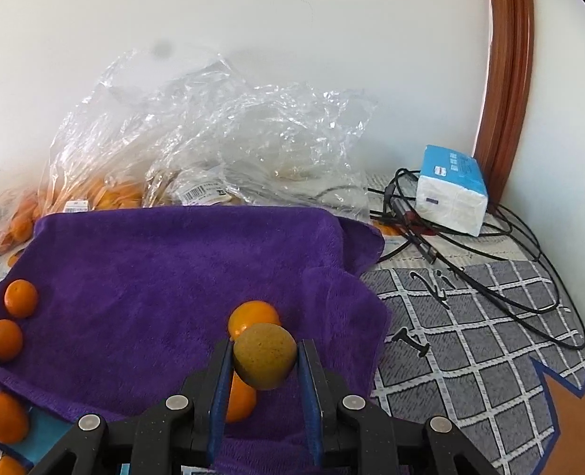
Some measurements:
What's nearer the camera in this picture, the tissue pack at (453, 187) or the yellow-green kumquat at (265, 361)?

the yellow-green kumquat

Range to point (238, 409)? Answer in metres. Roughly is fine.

0.14 metres

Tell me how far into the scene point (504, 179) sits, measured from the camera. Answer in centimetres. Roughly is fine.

41 centimetres

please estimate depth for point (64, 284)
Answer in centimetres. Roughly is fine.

23 centimetres

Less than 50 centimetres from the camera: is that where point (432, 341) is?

yes

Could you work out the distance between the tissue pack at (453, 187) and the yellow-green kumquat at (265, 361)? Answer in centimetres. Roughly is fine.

29 centimetres

